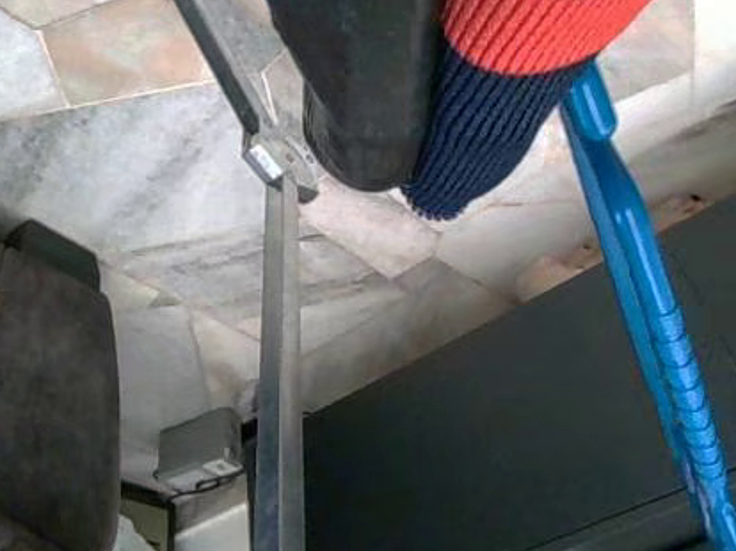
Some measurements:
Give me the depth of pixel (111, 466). Its depth is about 34.9 in.
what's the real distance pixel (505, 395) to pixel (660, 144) Around 17.9 in, point to point.
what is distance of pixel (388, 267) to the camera The camera is 45.9 in from pixel (388, 267).
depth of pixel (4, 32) 30.6 in, roughly.
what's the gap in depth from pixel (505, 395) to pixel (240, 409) About 19.9 in further away.
